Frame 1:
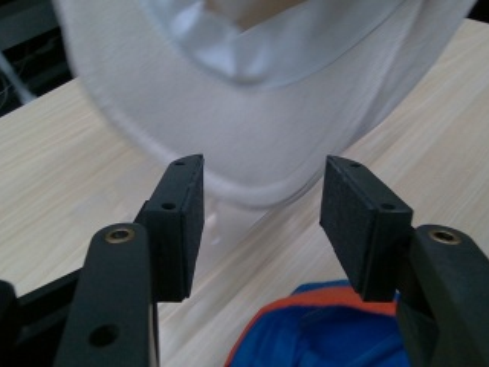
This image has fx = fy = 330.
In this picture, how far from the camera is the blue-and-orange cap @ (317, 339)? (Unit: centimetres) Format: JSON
{"value_cm": 20.6}
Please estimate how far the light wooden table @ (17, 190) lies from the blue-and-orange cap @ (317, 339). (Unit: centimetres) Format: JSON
{"value_cm": 31.3}
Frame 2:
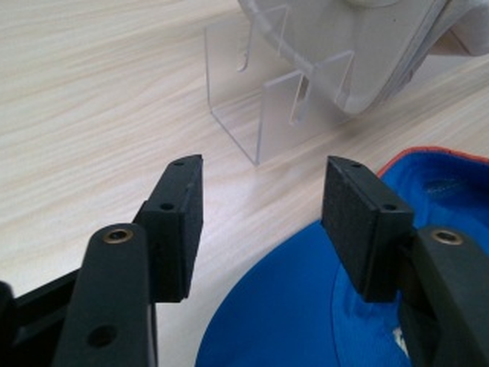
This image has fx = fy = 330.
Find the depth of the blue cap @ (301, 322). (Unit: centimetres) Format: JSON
{"value_cm": 14.9}
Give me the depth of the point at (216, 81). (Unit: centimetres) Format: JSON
{"value_cm": 24.1}
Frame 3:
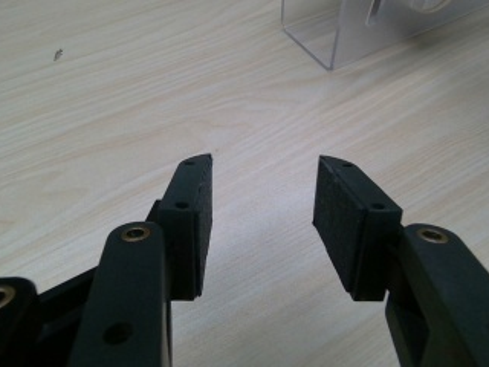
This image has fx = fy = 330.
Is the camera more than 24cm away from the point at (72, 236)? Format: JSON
{"value": false}
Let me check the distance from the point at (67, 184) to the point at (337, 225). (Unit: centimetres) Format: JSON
{"value_cm": 16.3}
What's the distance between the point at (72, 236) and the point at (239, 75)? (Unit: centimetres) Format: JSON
{"value_cm": 15.2}
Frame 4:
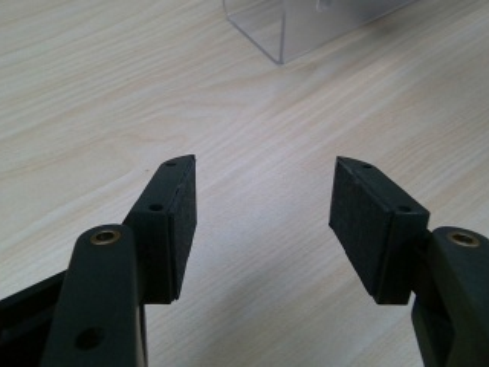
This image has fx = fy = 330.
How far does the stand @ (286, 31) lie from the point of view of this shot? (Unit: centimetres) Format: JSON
{"value_cm": 18.7}
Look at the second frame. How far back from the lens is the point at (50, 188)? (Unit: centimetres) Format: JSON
{"value_cm": 21.0}
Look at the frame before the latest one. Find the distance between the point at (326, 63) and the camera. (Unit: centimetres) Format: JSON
{"value_cm": 24.1}
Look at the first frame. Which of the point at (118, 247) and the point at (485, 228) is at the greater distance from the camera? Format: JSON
{"value": "point at (485, 228)"}
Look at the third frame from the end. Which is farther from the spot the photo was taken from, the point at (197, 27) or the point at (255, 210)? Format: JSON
{"value": "point at (197, 27)"}
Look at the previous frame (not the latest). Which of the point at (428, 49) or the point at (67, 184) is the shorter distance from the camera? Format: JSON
{"value": "point at (67, 184)"}
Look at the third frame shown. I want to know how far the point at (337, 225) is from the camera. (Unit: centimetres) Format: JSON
{"value_cm": 9.4}
